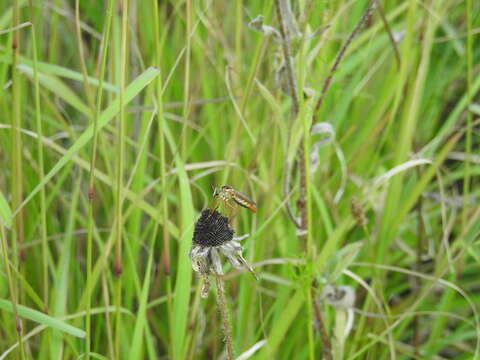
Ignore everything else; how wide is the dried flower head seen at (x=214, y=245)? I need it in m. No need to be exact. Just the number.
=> 0.02
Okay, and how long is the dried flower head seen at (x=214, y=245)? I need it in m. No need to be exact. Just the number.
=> 0.03
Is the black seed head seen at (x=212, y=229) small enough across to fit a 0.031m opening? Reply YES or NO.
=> YES
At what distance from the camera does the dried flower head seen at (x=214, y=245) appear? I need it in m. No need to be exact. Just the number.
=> 0.32
